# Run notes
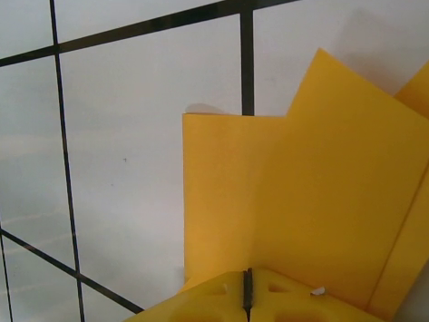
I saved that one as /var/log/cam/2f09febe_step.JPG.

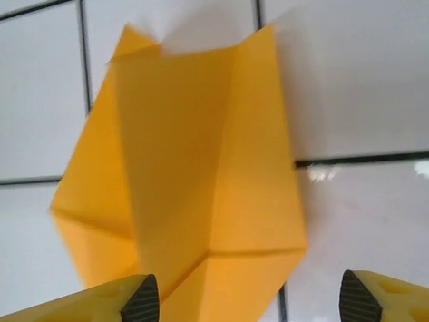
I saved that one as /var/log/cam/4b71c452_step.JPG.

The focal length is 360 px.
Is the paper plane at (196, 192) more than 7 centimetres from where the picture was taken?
yes

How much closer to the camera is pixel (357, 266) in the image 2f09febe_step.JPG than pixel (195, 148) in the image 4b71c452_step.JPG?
8.1 centimetres

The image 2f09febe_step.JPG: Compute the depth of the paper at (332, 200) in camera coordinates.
7.3 centimetres

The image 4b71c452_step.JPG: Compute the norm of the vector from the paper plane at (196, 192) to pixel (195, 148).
1.9 centimetres

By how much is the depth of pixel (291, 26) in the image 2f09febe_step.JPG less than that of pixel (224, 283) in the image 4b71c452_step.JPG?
9.2 centimetres

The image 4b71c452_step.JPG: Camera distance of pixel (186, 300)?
16.4 centimetres

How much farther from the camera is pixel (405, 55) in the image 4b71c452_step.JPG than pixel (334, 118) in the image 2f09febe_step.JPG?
6.6 centimetres

